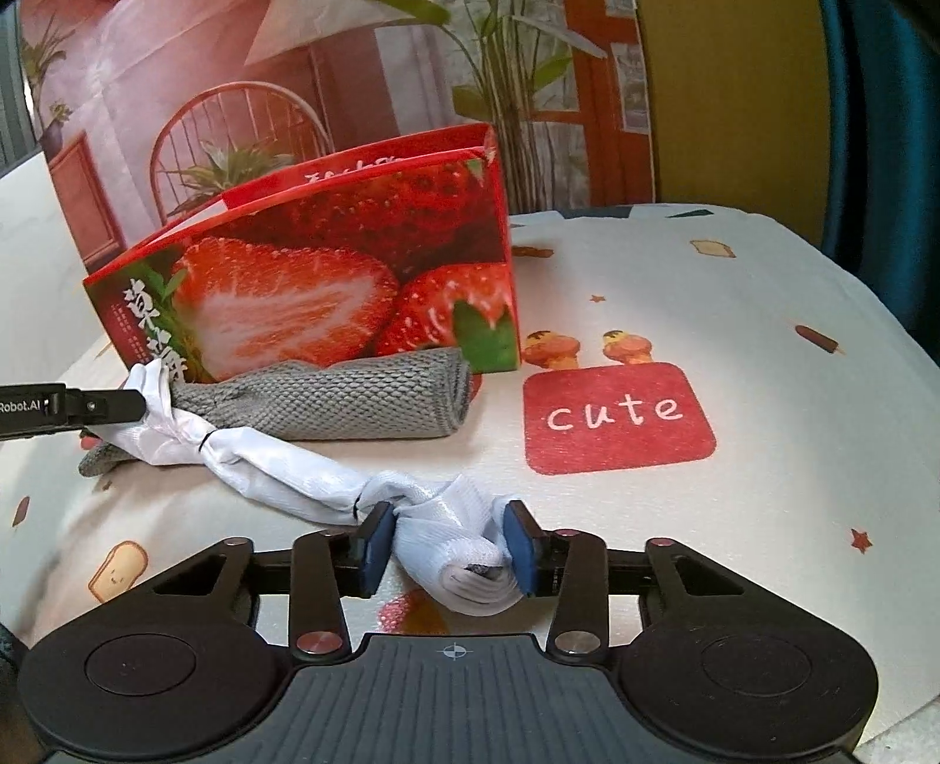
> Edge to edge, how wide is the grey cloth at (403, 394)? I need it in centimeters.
4.2cm
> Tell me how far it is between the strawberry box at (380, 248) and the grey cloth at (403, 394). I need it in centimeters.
7.8cm
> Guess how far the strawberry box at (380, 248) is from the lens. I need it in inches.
8.6in
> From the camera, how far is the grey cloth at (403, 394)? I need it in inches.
8.7in
